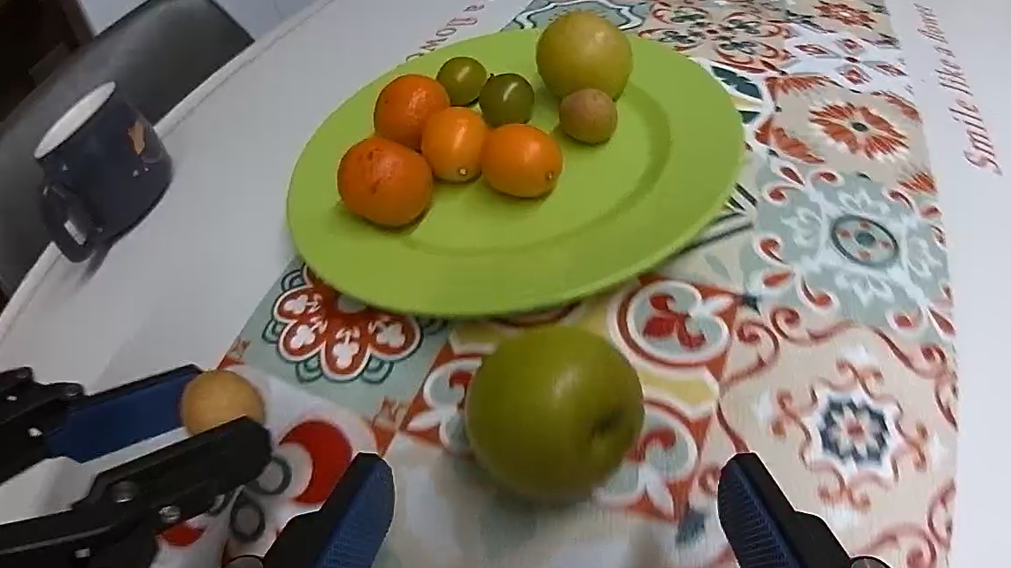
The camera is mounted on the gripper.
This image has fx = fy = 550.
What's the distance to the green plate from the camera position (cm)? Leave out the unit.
22.0

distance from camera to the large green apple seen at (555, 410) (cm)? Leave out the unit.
13.1

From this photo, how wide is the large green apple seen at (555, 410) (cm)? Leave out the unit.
4.7

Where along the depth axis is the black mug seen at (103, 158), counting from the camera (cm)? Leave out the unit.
24.5

